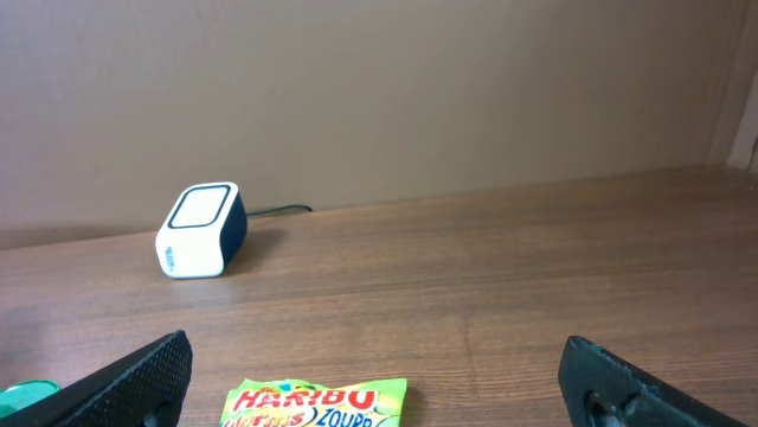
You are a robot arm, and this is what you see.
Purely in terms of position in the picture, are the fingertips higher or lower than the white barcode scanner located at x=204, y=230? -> Lower.
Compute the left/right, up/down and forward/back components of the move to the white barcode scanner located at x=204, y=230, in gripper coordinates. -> 21.8 cm left / 15.0 cm down / 35.5 cm forward.
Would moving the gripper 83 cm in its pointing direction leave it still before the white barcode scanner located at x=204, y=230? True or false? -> False.
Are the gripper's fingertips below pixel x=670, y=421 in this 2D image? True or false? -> False.
